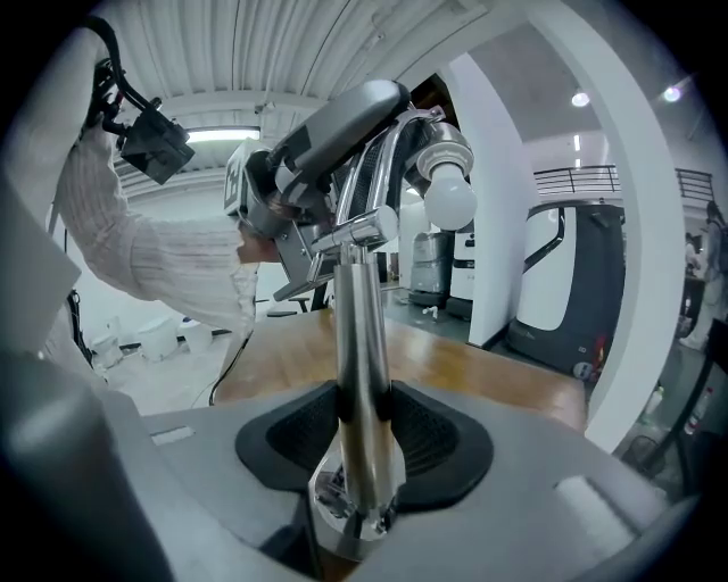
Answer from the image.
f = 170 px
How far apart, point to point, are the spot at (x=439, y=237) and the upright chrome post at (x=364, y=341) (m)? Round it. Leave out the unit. 2.4
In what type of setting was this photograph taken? An indoor workshop or laboratory space
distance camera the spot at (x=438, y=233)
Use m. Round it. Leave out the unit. 2.1
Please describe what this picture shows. A fisheye view shows a shiny metal post with a lamp-like head holding a white bulb, beside a mechanical device on a person's white-sleeved arm, with a wooden tabletop and large machines in the room behind.
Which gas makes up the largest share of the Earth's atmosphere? Nitrogen
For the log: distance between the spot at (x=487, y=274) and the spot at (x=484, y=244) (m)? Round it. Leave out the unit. 0.2
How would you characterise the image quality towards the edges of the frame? The edges are strongly curved by a wide-angle lens and darken to black in the corners.
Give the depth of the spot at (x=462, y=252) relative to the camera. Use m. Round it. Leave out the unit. 1.7
